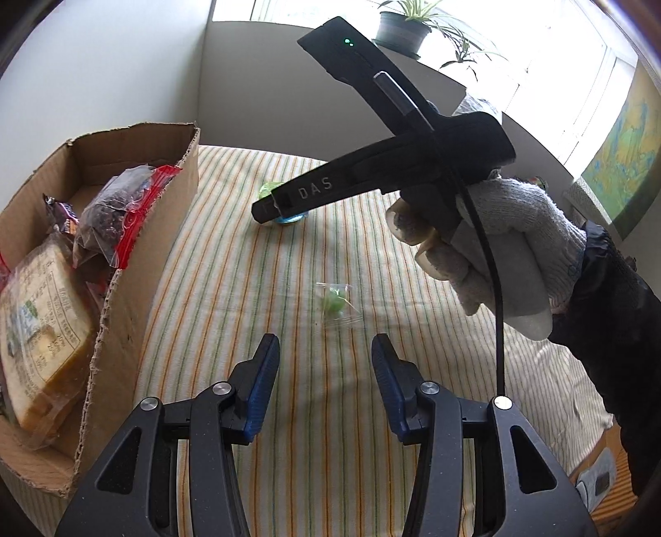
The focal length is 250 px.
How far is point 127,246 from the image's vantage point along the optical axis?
3.18 inches

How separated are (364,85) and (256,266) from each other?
0.134 meters

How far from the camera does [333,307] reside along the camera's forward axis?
17.2cm

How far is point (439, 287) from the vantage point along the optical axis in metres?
0.213

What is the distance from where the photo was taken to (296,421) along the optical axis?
0.119m

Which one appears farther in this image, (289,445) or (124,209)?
(289,445)

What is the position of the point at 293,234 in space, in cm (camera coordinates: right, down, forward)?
(-2.6, -3.3, 20.3)

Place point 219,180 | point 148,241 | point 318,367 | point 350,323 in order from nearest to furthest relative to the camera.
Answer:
point 148,241
point 318,367
point 350,323
point 219,180

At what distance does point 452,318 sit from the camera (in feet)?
0.642

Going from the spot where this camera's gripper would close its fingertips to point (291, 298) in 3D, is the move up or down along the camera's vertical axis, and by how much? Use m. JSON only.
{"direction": "up", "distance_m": 0.019}

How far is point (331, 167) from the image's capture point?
0.370 feet

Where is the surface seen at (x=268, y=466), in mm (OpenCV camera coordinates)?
(-29, 97, 99)

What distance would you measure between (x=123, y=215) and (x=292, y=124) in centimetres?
65.2

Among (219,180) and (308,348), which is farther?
(219,180)

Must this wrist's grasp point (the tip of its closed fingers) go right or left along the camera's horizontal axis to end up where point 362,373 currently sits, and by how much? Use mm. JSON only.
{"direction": "right", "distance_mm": 23}

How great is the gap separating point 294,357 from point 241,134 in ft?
2.253

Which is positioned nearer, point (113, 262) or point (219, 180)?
point (113, 262)

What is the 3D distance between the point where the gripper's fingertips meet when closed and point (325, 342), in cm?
2.5

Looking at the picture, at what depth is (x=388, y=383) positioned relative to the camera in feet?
0.261

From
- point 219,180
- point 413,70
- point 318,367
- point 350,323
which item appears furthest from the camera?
point 413,70

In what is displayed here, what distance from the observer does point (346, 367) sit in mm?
146

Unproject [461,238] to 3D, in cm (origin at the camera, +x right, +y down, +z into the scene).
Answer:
(7.1, -1.9, 11.9)

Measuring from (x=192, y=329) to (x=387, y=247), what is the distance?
0.174m

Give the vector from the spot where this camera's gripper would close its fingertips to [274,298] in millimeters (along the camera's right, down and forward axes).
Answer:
(-33, -19, 33)

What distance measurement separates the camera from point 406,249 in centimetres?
23.3

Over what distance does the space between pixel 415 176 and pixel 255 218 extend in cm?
13.2

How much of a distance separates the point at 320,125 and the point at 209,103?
1.050 feet
